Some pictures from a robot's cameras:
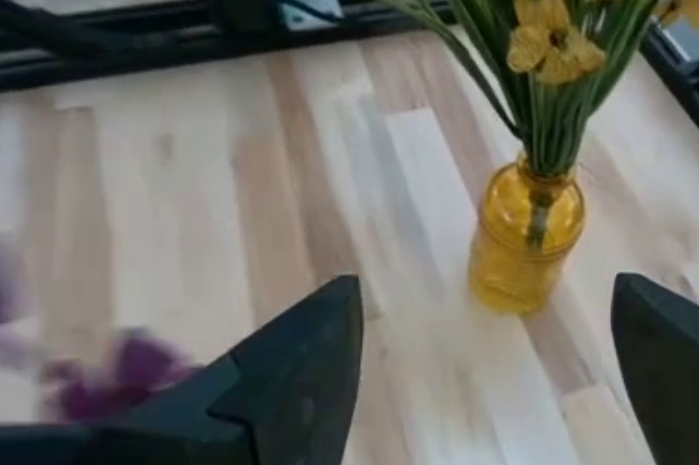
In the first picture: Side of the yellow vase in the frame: right.
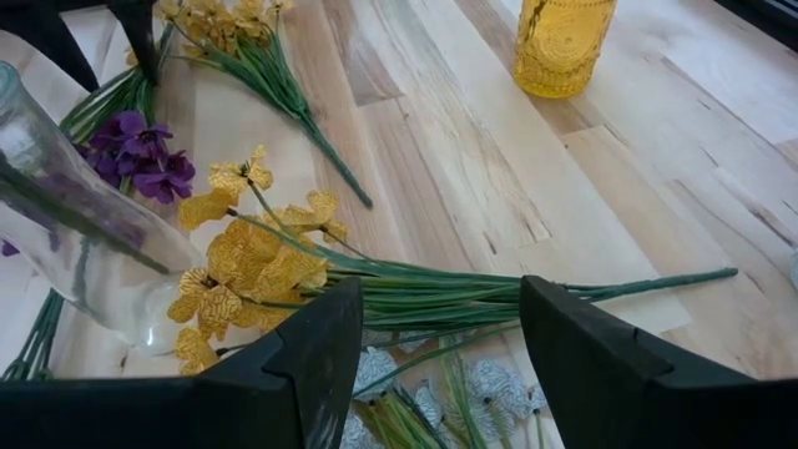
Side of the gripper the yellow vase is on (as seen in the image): right
